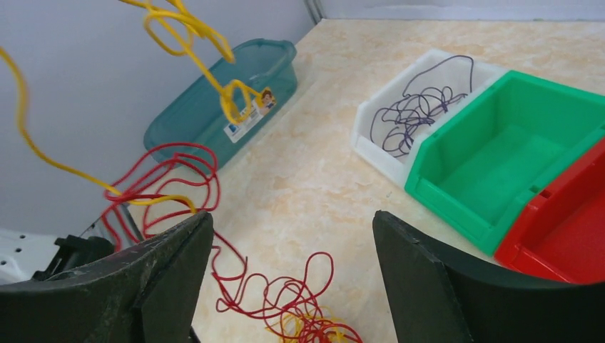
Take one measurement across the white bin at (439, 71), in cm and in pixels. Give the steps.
True size ≈ 18.6 cm
Opposite edges: (367, 162), (462, 56)
Size in the image = √((462 - 367)² + (162 - 56)²) = 142 px
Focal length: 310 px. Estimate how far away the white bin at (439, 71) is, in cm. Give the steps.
Distance = focal length · true size / size in the image = 310 · 18.6 / 142 = 40.6 cm
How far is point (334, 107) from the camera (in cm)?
59.1
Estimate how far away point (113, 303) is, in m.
0.069
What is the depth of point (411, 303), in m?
0.102
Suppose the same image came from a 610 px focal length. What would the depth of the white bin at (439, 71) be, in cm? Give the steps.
Distance = focal length · true size / size in the image = 610 · 18.6 / 142 = 79.9 cm
